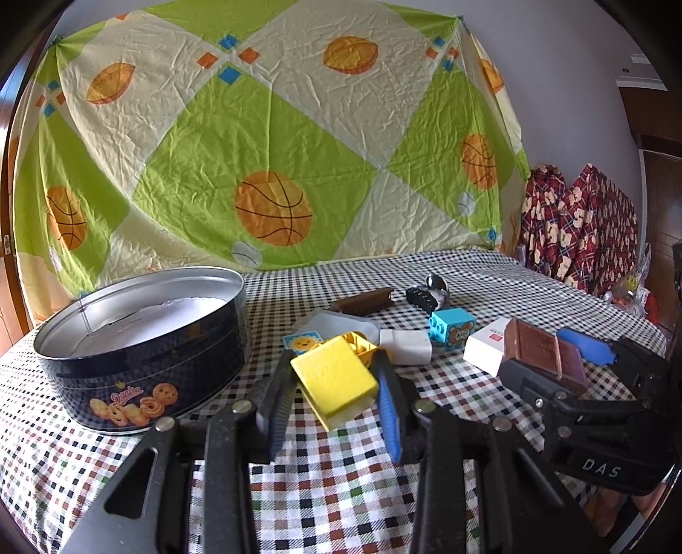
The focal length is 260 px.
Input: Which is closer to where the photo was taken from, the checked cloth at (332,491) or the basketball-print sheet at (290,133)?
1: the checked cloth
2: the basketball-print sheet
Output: 1
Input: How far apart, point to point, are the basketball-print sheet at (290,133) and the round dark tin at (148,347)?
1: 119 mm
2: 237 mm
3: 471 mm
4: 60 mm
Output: 3
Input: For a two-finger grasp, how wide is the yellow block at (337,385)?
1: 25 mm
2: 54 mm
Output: 1
